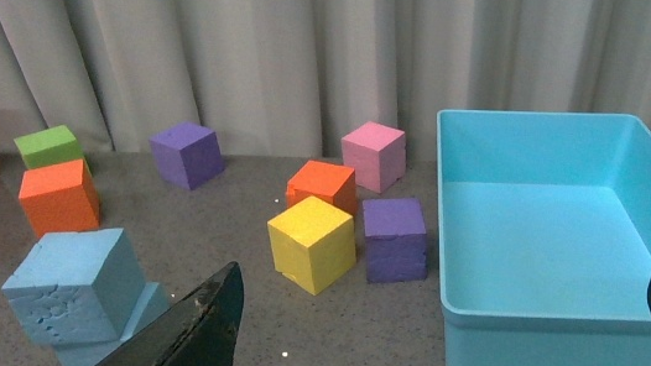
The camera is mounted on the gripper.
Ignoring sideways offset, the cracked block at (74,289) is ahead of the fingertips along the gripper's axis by 0.161 meters.
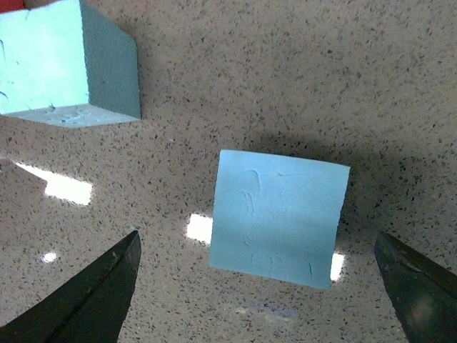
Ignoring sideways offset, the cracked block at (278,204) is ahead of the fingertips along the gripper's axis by 0.023 meters.
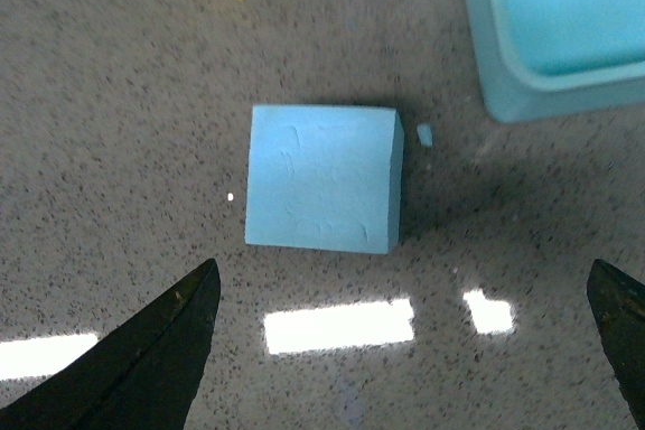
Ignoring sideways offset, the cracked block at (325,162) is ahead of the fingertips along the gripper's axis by 0.084 meters.
